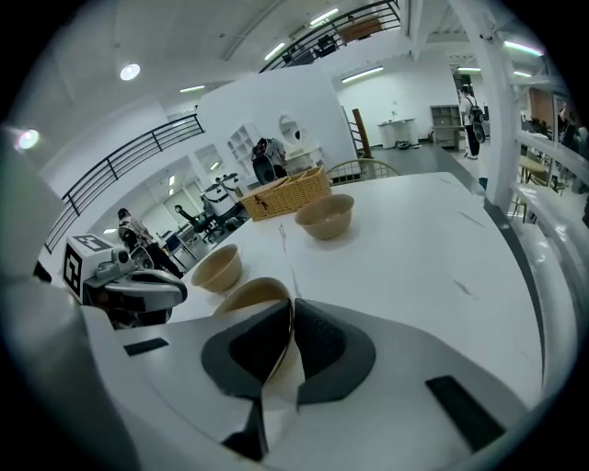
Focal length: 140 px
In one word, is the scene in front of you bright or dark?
Bright
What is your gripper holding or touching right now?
The gripper is holding the rim of a tan bowl between its black fingers.
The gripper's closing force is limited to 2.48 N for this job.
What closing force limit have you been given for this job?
The closing force limit is 2.48 N.
What's the straight distance from the wicker basket at <282, 195> over to point <170, 280> in meters?
0.36
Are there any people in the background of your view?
Yes, there are.
